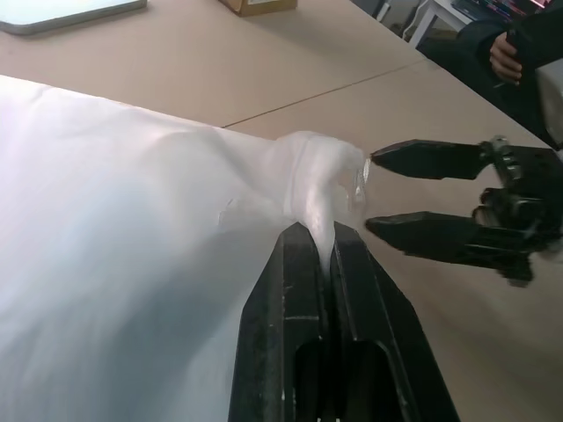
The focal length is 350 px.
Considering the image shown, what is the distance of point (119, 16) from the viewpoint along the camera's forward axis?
1.053ft

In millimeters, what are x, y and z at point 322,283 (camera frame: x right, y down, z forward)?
(8, 14, 67)

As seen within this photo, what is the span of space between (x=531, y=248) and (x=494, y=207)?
0.027 m

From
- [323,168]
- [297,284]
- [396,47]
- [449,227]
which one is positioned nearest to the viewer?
[297,284]

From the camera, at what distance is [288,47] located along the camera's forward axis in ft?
1.348

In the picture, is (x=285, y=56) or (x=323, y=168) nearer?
(x=323, y=168)

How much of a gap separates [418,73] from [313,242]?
0.550m

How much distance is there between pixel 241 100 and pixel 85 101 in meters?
0.135

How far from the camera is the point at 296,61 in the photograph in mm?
395

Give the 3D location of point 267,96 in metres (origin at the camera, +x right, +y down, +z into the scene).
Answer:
(-0.013, -0.109, 0.327)

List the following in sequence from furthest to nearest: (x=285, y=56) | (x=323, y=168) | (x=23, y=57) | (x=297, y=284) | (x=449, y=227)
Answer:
(x=285, y=56) > (x=23, y=57) > (x=449, y=227) > (x=323, y=168) > (x=297, y=284)

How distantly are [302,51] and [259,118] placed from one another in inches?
6.65

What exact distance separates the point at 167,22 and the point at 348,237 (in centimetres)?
35.6

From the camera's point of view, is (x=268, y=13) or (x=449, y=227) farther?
(x=268, y=13)

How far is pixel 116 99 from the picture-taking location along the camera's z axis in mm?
243

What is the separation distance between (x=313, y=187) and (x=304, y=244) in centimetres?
2.0

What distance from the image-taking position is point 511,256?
7.18 inches

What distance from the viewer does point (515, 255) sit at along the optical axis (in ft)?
0.597

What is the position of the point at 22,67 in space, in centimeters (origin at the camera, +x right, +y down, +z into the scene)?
(-17.5, -9.8, 23.1)

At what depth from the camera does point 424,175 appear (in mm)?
235

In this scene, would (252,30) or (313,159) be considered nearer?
(313,159)

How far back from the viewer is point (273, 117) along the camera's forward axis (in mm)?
309

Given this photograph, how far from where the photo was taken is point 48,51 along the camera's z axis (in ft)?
0.833
